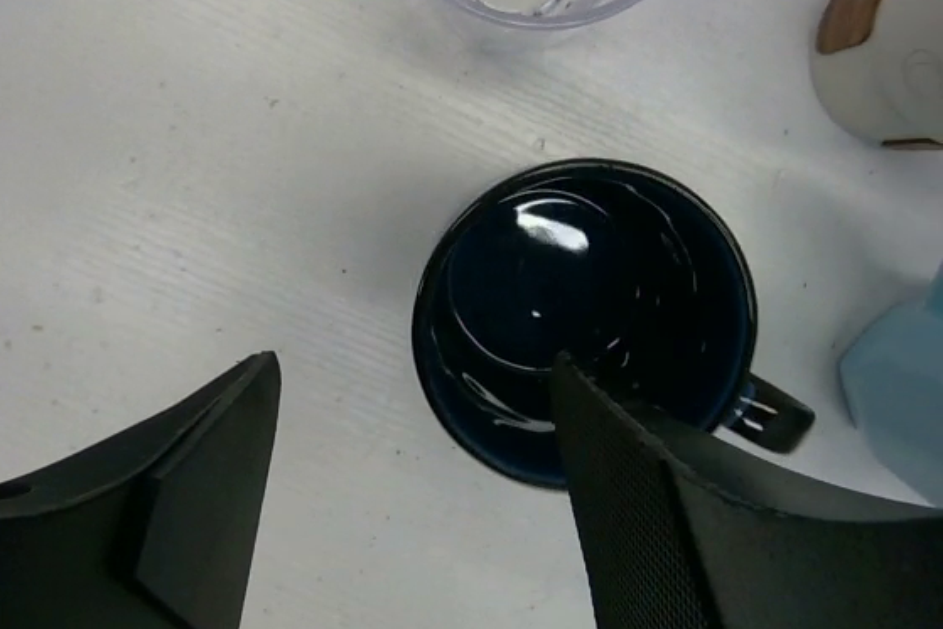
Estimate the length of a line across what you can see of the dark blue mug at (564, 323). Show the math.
Physical size ≈ 8.8 cm
Opposite edges: (413, 347), (755, 294)
Size in the image = sqrt((755 - 413)^2 + (347 - 294)^2) = 346 px
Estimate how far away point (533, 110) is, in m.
0.243
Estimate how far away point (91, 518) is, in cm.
6.3
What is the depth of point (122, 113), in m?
0.252
